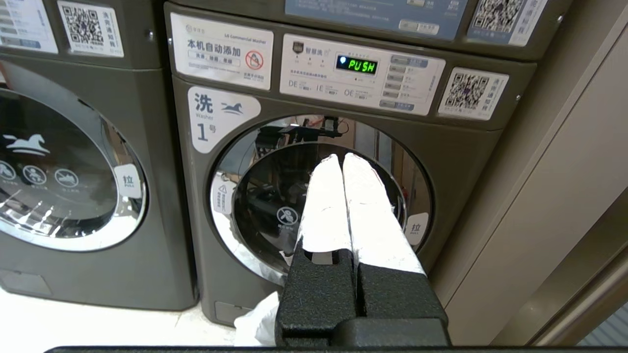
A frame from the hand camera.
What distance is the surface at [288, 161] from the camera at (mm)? about 709 mm
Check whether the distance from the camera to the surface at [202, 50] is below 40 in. yes
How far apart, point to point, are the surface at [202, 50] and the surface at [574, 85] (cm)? about 66.7 cm
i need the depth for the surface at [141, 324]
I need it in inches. about 42.9 in
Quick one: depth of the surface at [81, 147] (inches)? about 29.6 in
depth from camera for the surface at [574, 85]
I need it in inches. about 22.2 in
